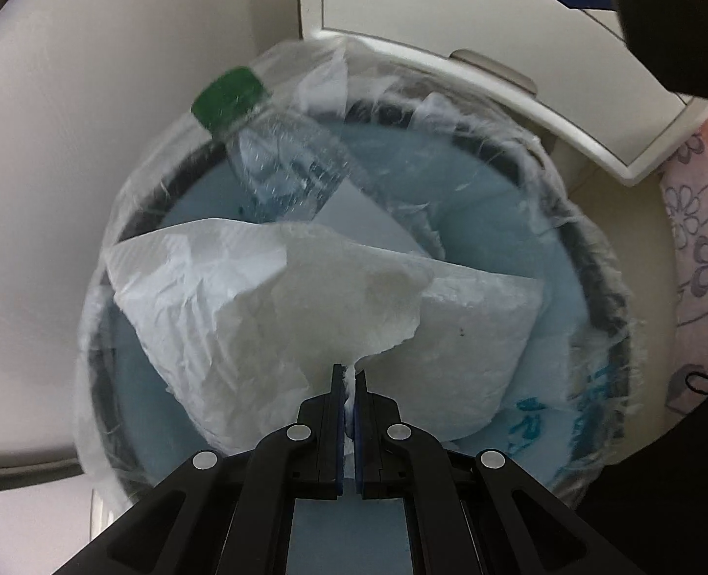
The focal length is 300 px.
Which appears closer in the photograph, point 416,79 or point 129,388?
point 129,388

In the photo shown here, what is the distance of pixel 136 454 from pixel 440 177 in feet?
0.67

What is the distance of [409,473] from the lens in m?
0.06

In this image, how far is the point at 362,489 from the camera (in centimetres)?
6.1

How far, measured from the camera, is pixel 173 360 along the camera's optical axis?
0.281ft

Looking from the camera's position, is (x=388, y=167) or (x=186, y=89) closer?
(x=388, y=167)

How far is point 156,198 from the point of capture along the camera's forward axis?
0.12 metres

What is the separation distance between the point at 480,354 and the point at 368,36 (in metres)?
0.29

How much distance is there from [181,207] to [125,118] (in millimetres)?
218

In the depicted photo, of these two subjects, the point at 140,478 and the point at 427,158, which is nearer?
the point at 140,478

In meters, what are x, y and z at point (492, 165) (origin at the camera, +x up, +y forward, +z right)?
(0.064, 0.139, 0.072)

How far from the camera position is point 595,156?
217 millimetres

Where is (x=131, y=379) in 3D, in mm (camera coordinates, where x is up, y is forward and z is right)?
(-41, 106, -101)

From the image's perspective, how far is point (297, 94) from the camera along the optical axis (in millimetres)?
128

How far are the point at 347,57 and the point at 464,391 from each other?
19.1cm

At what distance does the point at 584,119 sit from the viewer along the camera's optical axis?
194mm

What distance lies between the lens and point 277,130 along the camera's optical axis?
4.59 inches
